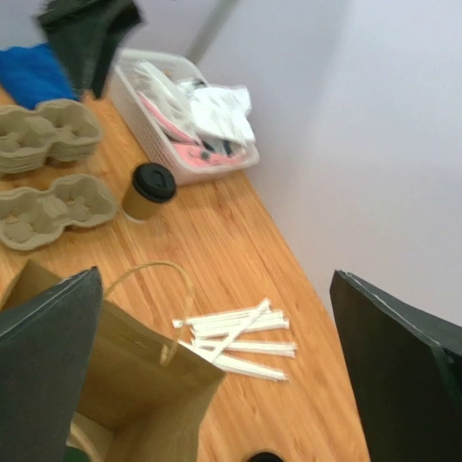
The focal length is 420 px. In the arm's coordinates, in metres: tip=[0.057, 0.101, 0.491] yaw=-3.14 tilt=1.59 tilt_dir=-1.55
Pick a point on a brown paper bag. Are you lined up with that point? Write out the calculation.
Brown paper bag: at (151, 384)
Going straight down, the gripper lands: below the picture
Error right in the picture ≈ 0.107 m
Error up in the picture ≈ 0.081 m
Picture right, in the arm's axes = (cos(yaw), sin(yaw)) = (cos(-3.14), sin(-3.14)) = (-1.000, -0.002)
Picture up, in the arm's axes = (-sin(yaw), cos(yaw)) = (0.002, -1.000)
Move = error right * picture right + error up * picture up = 0.107 * (-1.000, -0.002) + 0.081 * (0.002, -1.000) = (-0.107, -0.081) m
Target = tip + move = (0.057, 0.101) + (-0.107, -0.081) = (-0.050, 0.020) m
Distance to move = sqrt((-0.107)^2 + (-0.081)^2) = 0.134 m
Lined up (within 0.02 m)? 0.134 >= 0.02, so no
